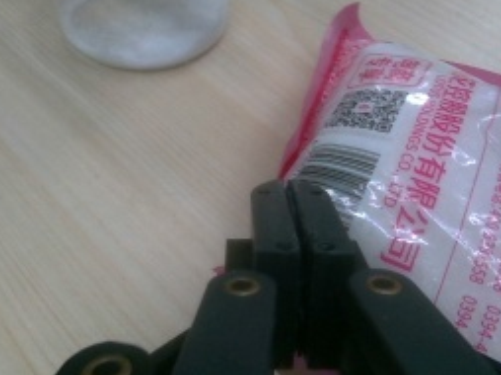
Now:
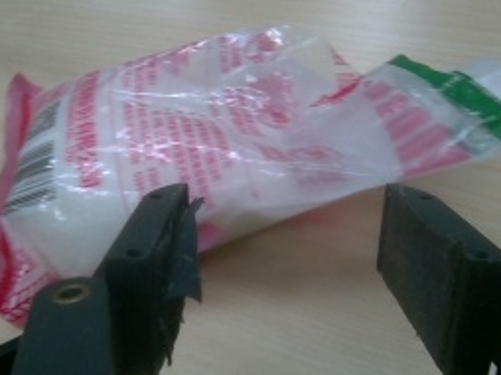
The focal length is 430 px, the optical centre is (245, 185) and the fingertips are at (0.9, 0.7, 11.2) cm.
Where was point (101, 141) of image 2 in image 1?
[444, 207]
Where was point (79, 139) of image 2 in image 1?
[415, 181]
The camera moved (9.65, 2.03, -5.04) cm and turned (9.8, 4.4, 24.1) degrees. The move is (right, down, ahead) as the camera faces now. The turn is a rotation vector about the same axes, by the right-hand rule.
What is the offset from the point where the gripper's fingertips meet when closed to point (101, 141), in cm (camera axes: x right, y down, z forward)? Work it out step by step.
Match in image 1: (444, 207)
Lens distortion: small
Without the rotation = (444, 207) rotated by (-9.8, -4.4, -24.1) degrees = (414, 203)
Disparity in x = 414 - 101 = 313 px
Pixels from centre = 414 - 245 = 169 px
Depth = (focal length * move right - pixels from centre * move ahead) / disparity = (430 * 9.65 - 169 * (-5.04)) / 313 = (4149.5 - (-851.76)) / 313 = 5001.26 / 313 = 16.0 cm
Right of the camera = (x - centre x) * depth / focal length = (101 - 245) * 16.0 / 430 = -5.4 cm
Down from the camera = (y - centre y) * depth / focal length = (141 - 185) * 16.0 / 430 = -1.6 cm
Offset = (right, down, depth) - fingertips = (-5.4, -1.6, 16.0) - (0.9, 0.7, 11.2) = (-6.3, -2.3, 4.8) cm
Would the fingertips close on that exact spot? no
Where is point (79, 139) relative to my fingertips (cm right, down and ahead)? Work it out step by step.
Match in image 1: (415, 181)
Lens distortion: small
Without the rotation = (415, 181) rotated by (-9.8, -4.4, -24.1) degrees = (378, 191)
Disparity in x = 378 - 79 = 299 px
Pixels from centre = 378 - 245 = 133 px
Depth = (focal length * move right - pixels from centre * move ahead) / disparity = (430 * 9.65 - 133 * (-5.04)) / 299 = (4149.5 - (-670.32)) / 299 = 4819.82 / 299 = 16.1 cm
Right of the camera = (x - centre x) * depth / focal length = (79 - 245) * 16.1 / 430 = -6.2 cm
Down from the camera = (y - centre y) * depth / focal length = (139 - 185) * 16.1 / 430 = -1.7 cm
Offset = (right, down, depth) - fingertips = (-6.2, -1.7, 16.1) - (0.9, 0.7, 11.2) = (-7.1, -2.4, 4.9) cm
Would the fingertips close on that exact spot? no
